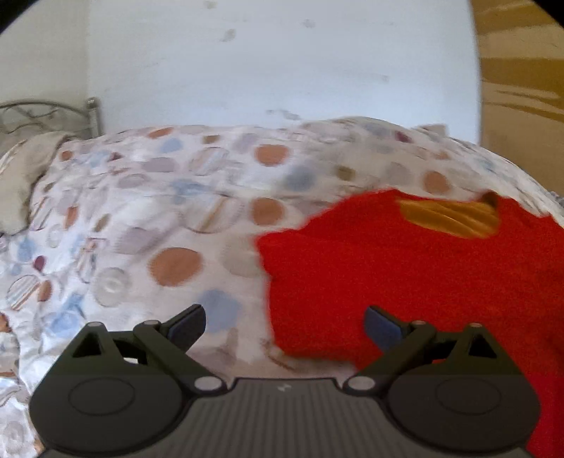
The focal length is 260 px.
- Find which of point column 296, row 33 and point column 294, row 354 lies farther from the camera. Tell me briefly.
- Point column 296, row 33.
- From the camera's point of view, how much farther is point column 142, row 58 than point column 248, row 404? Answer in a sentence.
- Point column 142, row 58 is farther by 100.5 centimeters.
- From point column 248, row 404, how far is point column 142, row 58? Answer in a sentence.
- That's roughly 171.5 centimeters.
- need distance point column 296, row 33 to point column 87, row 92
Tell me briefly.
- Close to 136.3 centimeters.
